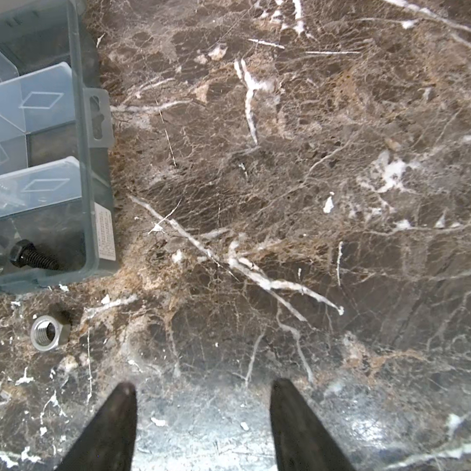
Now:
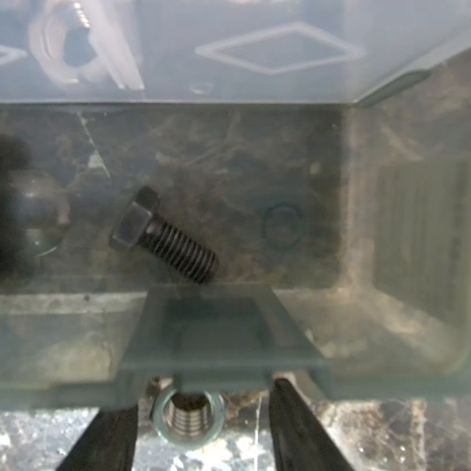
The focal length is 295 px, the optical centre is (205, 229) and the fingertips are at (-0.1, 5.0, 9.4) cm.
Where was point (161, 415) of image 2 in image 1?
[34, 333]
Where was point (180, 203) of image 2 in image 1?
[48, 245]
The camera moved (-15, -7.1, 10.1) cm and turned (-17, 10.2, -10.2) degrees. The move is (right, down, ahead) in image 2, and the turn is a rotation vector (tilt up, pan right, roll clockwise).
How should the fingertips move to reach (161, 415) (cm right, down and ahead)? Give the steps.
Same point in image 1: (34, 333)
Lens distortion: small
Without the rotation = (34, 333) rotated by (17, -10.2, 10.2) degrees = (-44, 210)
Parallax in x = -44 - 161 = -205 px
Pixels from centre = -44 - 205 = -249 px
Depth = (focal length × move right - pixels from centre × move ahead) / parallax = (295 × (-15) - (-249) × 10.1) / (-205) = (-4425 - (-2514.9)) / (-205) = -1910.1 / (-205) = 9.3 cm
Right of the camera ≈ -1.4 cm
Down from the camera ≈ 5.5 cm
Offset = (right, down, depth) - fingertips = (-1.4, 5.5, 9.3) - (-0.1, 5.0, 9.4) = (-1.3, 0.5, -0.1) cm
Between the fingers? yes
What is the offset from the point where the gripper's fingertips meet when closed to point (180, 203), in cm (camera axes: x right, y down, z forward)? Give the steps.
Same point in image 1: (48, 245)
Lens distortion: small
Without the rotation = (48, 245) rotated by (17, -10.2, 10.2) degrees = (-29, 114)
Parallax in x = -29 - 180 = -209 px
Pixels from centre = -29 - 205 = -234 px
Depth = (focal length × move right - pixels from centre × move ahead) / parallax = (295 × (-15) - (-234) × 10.1) / (-209) = (-4425 - (-2363.4)) / (-209) = -2061.6 / (-209) = 9.9 cm
Right of the camera = (x - centre x) × depth / focal length = (180 - 205) × 9.9 / 295 = -0.8 cm
Down from the camera = (y - centre y) × depth / focal length = (203 - 229) × 9.9 / 295 = -0.9 cm
Offset = (right, down, depth) - fingertips = (-0.8, -0.9, 9.9) - (-0.1, 5.0, 9.4) = (-0.7, -5.9, 0.5) cm
Between the fingers? no
